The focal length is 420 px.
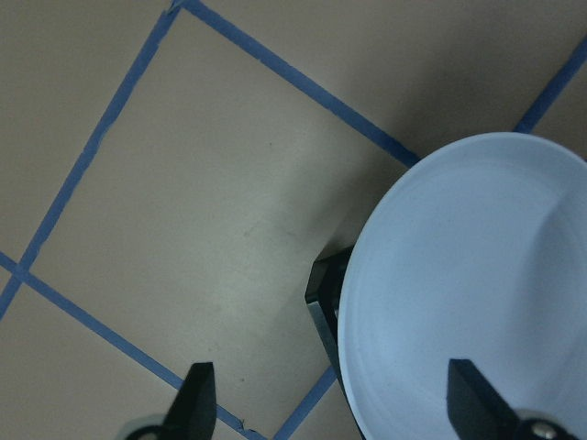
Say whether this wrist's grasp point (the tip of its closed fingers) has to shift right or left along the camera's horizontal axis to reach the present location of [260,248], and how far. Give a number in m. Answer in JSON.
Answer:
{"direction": "left", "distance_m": 0.037}

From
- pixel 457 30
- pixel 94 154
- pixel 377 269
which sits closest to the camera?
pixel 377 269

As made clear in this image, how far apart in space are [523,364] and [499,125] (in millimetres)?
148

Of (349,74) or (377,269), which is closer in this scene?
(377,269)

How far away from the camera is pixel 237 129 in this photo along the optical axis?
28.1cm

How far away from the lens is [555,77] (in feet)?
0.841

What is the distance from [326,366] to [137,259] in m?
0.154

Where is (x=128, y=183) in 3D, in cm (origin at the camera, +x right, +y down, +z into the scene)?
(-11.7, -2.5, 29.4)

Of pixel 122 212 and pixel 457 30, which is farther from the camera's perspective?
pixel 122 212

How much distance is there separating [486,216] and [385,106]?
0.299 feet

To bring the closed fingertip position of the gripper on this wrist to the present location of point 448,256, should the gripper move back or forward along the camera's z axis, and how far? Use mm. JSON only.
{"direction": "forward", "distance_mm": 89}

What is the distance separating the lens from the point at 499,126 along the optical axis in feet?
0.866

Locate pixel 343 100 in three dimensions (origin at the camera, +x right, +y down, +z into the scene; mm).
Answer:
(29, -76, 271)

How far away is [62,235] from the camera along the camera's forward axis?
304 mm

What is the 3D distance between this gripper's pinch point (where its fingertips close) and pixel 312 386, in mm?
156

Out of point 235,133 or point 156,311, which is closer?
point 235,133

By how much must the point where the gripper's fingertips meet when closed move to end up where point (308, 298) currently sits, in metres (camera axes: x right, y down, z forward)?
(-0.006, -0.015, 0.075)

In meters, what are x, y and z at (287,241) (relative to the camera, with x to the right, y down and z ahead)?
(-0.007, 0.015, 0.289)

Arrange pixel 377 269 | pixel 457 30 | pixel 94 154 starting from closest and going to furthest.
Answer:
pixel 377 269, pixel 457 30, pixel 94 154

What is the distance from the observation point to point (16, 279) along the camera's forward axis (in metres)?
0.312

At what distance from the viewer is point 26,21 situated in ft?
0.924

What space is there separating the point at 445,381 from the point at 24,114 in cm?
32.8

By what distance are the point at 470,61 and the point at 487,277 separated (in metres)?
0.132

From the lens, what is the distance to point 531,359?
0.256 m

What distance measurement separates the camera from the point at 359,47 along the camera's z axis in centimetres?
26.6

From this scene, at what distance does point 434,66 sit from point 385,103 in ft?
0.119

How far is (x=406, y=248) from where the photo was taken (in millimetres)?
242
